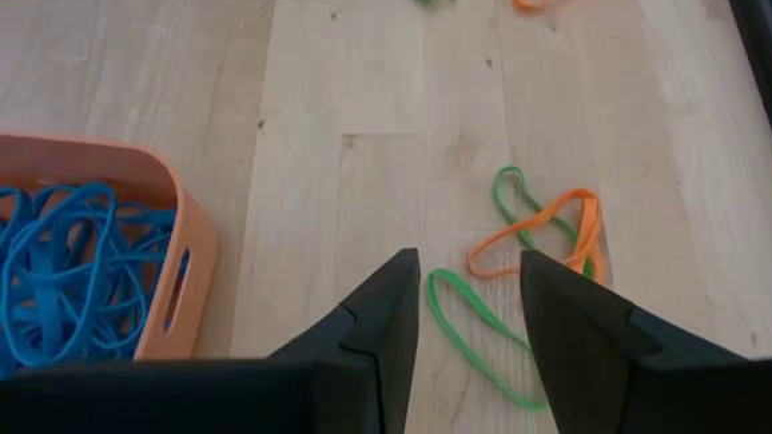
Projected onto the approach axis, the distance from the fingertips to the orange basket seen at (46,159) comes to 0.078m.
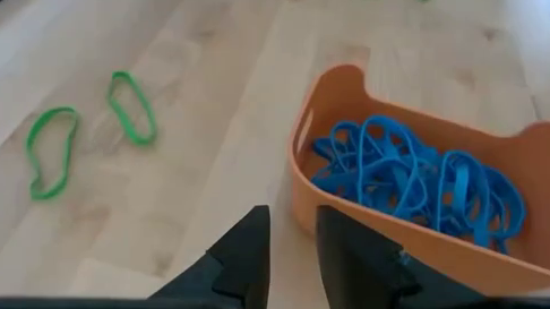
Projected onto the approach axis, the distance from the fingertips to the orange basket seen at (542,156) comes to 0.107m.
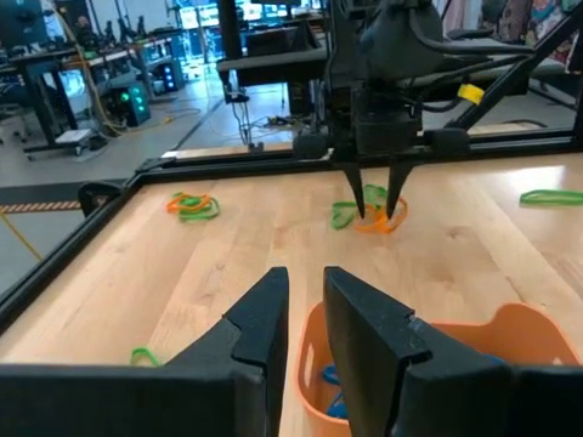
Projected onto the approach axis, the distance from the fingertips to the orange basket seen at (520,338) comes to 0.120m.
